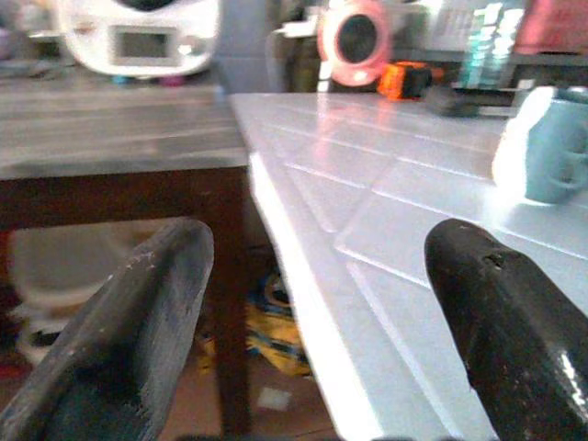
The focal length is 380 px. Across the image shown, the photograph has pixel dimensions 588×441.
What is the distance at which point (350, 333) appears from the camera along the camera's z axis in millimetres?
187

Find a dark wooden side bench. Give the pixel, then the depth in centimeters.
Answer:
(109, 138), 44.1 centimeters

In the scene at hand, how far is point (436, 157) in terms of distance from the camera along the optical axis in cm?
43.5

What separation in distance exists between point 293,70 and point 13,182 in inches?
27.62

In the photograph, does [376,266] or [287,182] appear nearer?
[376,266]

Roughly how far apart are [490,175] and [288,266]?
259mm

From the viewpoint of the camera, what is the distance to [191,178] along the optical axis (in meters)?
0.428

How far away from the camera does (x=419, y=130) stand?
1.762ft

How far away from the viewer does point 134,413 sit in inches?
2.43

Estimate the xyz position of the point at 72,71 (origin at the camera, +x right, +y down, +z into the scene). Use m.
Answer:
(-0.469, -0.311, 0.766)

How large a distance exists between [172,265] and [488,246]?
0.066 meters

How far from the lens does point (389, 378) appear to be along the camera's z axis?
16.3 centimetres

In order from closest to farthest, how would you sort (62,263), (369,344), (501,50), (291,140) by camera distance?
1. (369,344)
2. (291,140)
3. (501,50)
4. (62,263)

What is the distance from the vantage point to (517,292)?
6.6cm

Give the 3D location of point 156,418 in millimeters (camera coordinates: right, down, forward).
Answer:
(-26, 37, 69)

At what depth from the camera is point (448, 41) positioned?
748mm

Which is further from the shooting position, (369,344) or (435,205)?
(435,205)

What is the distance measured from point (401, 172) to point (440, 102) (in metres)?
0.300
